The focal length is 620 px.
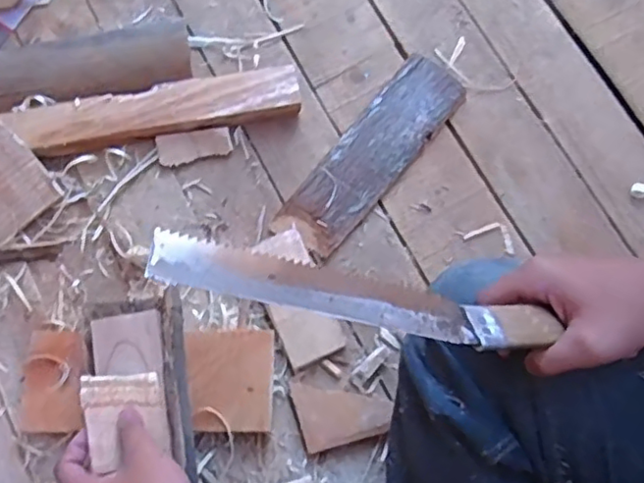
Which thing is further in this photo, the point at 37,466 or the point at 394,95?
the point at 394,95

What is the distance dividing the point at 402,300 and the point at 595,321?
0.394 feet

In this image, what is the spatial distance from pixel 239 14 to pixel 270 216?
0.244 metres

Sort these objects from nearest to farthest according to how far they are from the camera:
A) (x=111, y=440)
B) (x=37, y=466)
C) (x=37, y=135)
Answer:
1. (x=111, y=440)
2. (x=37, y=466)
3. (x=37, y=135)

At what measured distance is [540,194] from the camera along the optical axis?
2.174 feet

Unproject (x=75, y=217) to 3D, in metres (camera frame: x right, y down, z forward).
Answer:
(-0.260, -0.025, 0.646)

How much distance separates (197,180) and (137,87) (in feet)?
0.403

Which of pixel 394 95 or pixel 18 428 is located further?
pixel 394 95

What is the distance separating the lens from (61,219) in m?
0.644

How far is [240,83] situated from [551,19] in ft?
1.185

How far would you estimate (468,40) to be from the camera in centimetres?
69.5

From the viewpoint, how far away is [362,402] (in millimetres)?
592

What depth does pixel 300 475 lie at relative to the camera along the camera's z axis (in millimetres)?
581

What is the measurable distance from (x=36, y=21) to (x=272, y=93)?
0.997ft

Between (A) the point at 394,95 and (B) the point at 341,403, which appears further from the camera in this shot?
(A) the point at 394,95

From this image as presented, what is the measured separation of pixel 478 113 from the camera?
68.2 cm

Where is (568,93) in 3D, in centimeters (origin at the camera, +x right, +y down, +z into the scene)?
(27.2, -16.3, 68.7)

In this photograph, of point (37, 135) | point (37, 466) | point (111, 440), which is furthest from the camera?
point (37, 135)

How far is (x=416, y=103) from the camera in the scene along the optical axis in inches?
26.35

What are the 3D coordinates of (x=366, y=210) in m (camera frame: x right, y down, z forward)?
(0.047, -0.033, 0.652)

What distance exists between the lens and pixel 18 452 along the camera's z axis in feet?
1.921

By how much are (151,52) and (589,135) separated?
483 millimetres

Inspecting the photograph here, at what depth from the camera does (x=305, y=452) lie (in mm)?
585
